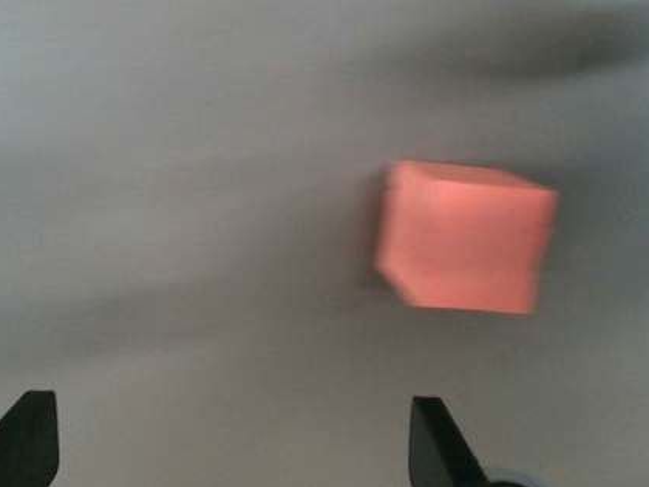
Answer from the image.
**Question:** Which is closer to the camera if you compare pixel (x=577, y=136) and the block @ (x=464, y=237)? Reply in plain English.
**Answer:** Between pixel (x=577, y=136) and the block @ (x=464, y=237), the one more in the foreground is the block @ (x=464, y=237).

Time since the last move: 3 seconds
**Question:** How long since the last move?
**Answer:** It has been 3 seconds since the last move.

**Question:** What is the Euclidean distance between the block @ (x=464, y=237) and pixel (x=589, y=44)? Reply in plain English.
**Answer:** As the crow flies, the block @ (x=464, y=237) to pixel (x=589, y=44) is 136 millimeters.

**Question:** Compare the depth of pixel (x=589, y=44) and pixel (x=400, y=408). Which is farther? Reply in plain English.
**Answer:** As for pixel (x=589, y=44) and pixel (x=400, y=408), the farther away is pixel (x=400, y=408).

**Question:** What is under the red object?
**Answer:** A plain grey surface.

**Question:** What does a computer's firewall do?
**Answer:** It filters network traffic to block unwanted connections.

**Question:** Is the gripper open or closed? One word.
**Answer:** Open

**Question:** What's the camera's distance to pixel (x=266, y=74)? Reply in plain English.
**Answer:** Along the camera's viewing axis, pixel (x=266, y=74) is 305 millimeters out.

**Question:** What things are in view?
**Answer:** A red block, a grey surface and two dark gripper fingers are in view.

